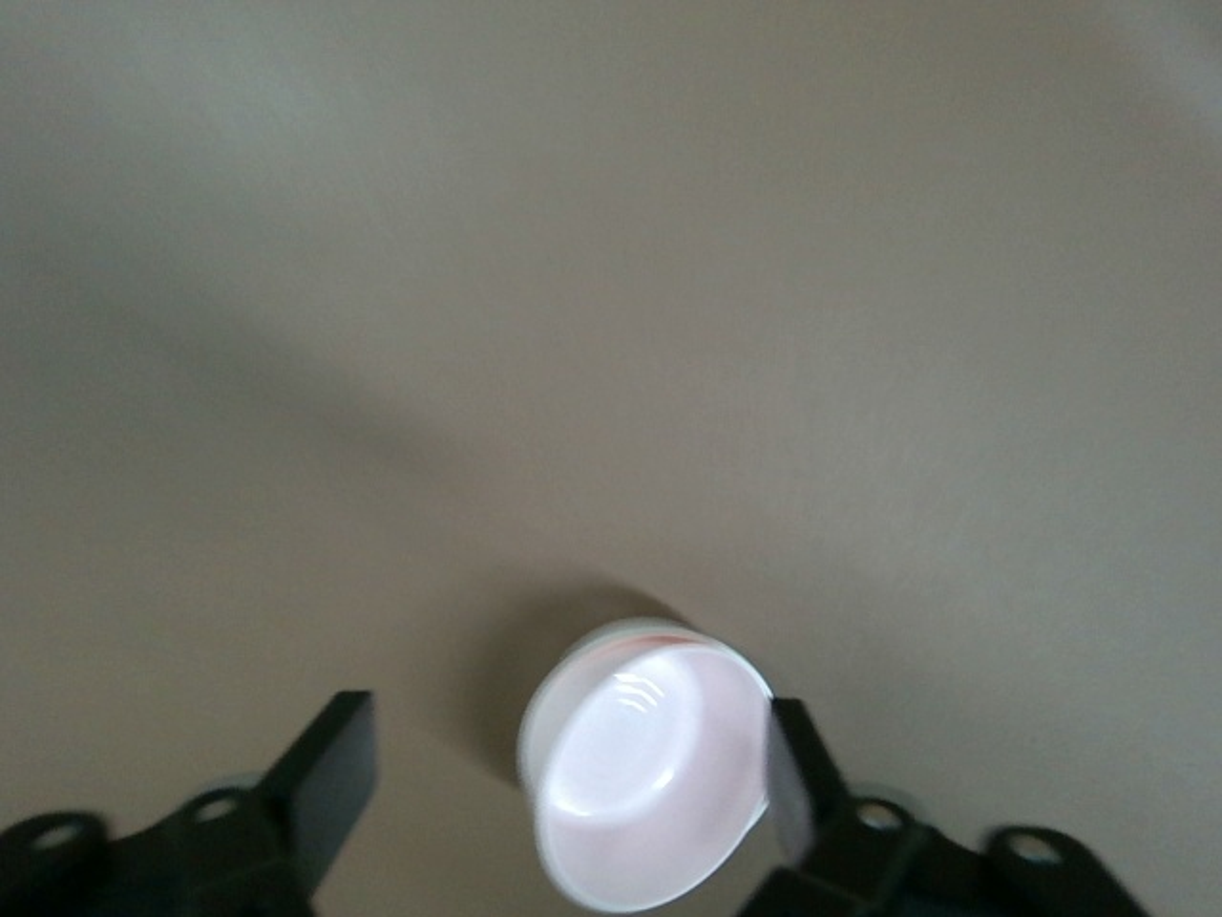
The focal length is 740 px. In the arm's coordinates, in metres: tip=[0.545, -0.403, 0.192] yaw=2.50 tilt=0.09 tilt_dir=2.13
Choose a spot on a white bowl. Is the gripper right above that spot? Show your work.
White bowl: at (642, 744)
Going straight down, the gripper lands at: (560, 548)
Offset right in the image: about 0.033 m
Offset up in the image: about -0.080 m
Image right, in the arm's axes = (cos(yaw), sin(yaw)) = (cos(2.50), sin(2.50)) = (-0.801, 0.598)
Image up, in the arm's axes = (-sin(yaw), cos(yaw)) = (-0.598, -0.801)
Move = offset right * image right + offset up * image up = 0.033 * (-0.801, 0.598) + (-0.080) * (-0.598, -0.801) = (0.021, 0.084) m
New position = tip + move = (0.545, -0.403) + (0.021, 0.084) = (0.566, -0.319) m
Distance to move = sqrt(0.021^2 + 0.084^2) = 0.087 m
Lined up (within 0.02 m)? 0.087 >= 0.02, so no
